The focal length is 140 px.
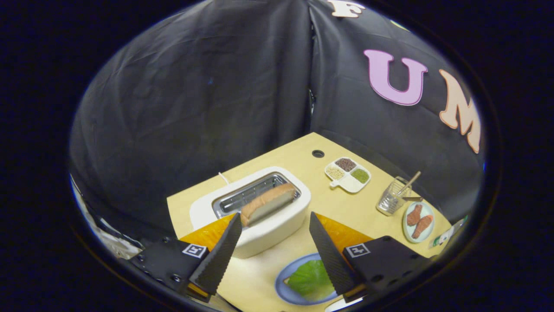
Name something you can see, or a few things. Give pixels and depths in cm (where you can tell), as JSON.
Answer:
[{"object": "green leaf", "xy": [309, 279]}, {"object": "white toaster", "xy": [277, 225], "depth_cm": 18.5}, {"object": "wire cup", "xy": [393, 200]}, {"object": "blue plate", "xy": [283, 277]}, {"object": "white divided dish", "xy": [348, 174], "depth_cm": 46.1}]

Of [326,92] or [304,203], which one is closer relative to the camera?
[304,203]

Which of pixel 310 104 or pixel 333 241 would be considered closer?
pixel 333 241

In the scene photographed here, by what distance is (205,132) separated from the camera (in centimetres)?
49.0

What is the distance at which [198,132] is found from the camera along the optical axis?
467 millimetres

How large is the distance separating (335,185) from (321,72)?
633 millimetres

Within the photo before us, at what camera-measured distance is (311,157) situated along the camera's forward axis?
0.565 meters

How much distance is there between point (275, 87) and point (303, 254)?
0.706 meters

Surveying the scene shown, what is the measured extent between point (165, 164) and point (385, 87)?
983 mm

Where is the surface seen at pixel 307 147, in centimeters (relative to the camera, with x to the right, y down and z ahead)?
(11.7, -7.1, 62.0)

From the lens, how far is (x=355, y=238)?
0.080m

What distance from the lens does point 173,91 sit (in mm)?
313

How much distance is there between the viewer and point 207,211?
0.635ft

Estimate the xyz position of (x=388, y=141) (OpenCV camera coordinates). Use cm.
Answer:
(51.2, -10.8, 53.3)

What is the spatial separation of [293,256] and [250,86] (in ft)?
2.186

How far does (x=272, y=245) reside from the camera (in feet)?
0.894

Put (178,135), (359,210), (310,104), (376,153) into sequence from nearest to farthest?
(359,210)
(178,135)
(376,153)
(310,104)

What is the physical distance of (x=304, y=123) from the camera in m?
0.795
